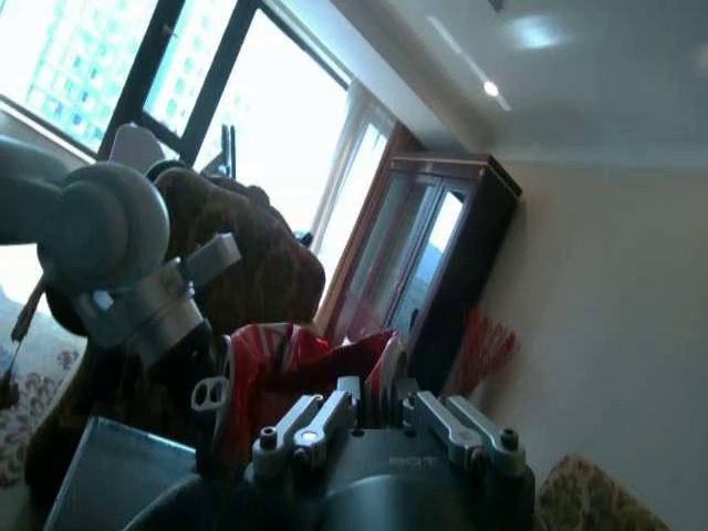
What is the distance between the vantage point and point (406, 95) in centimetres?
343.6

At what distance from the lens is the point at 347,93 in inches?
163.92

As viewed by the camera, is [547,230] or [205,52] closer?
[547,230]

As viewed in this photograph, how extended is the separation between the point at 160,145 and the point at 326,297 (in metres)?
2.066

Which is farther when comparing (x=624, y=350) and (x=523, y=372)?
(x=523, y=372)

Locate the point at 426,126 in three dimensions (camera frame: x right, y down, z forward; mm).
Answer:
(719, -1113, 3745)

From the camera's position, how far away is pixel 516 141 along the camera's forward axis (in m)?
3.186

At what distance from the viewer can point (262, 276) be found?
198.5 cm

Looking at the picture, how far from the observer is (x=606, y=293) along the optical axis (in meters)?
2.155

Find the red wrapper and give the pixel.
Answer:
(294, 366)

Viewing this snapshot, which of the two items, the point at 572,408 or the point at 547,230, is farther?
the point at 547,230

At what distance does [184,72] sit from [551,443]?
4.043m

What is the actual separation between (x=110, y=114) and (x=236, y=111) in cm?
120.9

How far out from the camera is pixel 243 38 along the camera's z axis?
3.802 metres

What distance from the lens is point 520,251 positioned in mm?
2783

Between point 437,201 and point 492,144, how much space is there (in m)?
0.812

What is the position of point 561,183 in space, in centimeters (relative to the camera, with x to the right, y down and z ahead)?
(153.0, -48.4, 268.6)

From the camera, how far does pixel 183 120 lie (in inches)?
147.22
